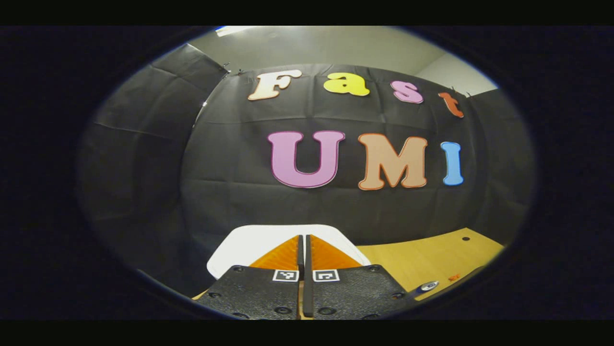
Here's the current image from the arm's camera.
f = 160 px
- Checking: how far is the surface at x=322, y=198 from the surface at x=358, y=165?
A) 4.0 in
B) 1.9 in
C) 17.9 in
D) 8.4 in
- D
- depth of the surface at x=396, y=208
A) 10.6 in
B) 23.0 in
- B
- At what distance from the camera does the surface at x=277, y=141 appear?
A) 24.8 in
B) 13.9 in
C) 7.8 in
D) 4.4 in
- A
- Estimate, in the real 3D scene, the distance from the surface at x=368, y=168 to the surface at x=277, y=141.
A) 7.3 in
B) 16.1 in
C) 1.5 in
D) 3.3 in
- B
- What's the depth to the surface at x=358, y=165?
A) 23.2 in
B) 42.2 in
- A
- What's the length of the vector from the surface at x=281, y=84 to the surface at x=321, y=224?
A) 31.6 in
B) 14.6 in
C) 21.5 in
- A
